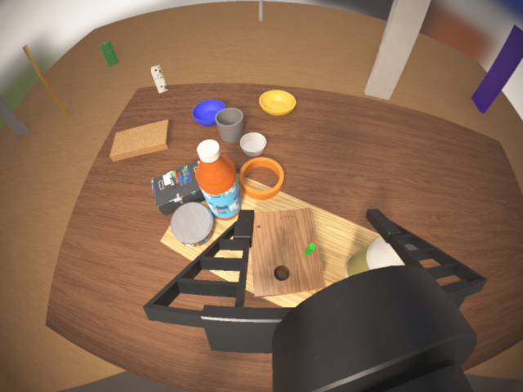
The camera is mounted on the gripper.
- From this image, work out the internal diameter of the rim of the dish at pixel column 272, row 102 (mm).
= 92
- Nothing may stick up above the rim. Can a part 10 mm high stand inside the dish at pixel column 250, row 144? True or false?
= True.
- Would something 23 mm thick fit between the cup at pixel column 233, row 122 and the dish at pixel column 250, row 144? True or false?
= False.
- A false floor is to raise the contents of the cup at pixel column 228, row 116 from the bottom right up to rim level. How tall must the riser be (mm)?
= 55
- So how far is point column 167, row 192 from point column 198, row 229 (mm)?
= 100
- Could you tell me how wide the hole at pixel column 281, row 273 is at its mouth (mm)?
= 26
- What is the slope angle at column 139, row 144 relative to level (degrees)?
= 1
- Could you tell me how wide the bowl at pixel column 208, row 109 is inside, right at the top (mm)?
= 84
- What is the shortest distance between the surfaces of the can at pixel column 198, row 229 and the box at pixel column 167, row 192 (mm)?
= 6
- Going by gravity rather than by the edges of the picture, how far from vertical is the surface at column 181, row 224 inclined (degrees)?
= 90
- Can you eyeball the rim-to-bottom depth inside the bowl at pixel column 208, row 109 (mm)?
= 29
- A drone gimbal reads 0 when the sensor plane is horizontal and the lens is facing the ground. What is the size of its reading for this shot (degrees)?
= 27
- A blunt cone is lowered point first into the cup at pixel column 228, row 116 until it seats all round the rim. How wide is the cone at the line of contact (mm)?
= 59
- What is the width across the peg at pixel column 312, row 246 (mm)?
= 9
